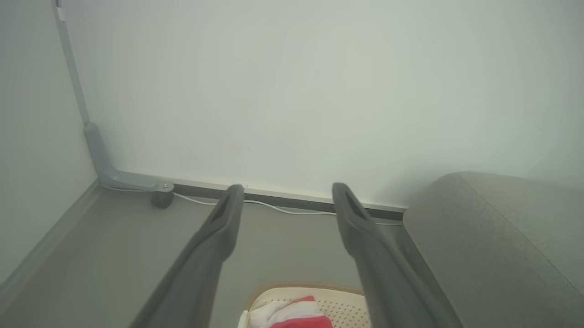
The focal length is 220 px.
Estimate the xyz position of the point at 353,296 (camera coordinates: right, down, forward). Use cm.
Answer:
(12.3, 25.2, 44.8)

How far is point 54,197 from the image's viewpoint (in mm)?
487

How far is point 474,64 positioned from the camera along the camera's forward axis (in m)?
0.558

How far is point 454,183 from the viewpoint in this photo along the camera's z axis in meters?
0.588

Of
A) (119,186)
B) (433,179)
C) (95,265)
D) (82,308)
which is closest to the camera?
(82,308)

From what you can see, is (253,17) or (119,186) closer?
(253,17)

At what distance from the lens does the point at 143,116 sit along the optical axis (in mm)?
592

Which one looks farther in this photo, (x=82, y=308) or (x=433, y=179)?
(x=433, y=179)

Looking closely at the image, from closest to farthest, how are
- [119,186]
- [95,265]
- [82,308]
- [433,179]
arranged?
[82,308], [95,265], [119,186], [433,179]

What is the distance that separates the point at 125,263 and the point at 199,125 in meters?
0.399

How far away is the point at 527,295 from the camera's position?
36.7 cm

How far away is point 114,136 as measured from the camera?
2.037 feet

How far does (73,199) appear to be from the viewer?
0.545 m

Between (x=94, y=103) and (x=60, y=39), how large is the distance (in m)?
0.163

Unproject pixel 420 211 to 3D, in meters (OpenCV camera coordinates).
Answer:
(0.377, 0.114, 0.654)

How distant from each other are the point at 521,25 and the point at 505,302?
2.087 ft

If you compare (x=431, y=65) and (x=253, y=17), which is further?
(x=431, y=65)

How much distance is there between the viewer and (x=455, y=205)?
1.813 ft

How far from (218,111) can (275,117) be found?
0.155 metres

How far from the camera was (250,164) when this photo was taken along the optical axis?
2.332 feet

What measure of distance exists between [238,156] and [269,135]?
0.398 ft

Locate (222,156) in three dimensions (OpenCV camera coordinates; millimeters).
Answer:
(-218, -49, 687)

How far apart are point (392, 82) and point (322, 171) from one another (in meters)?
0.329
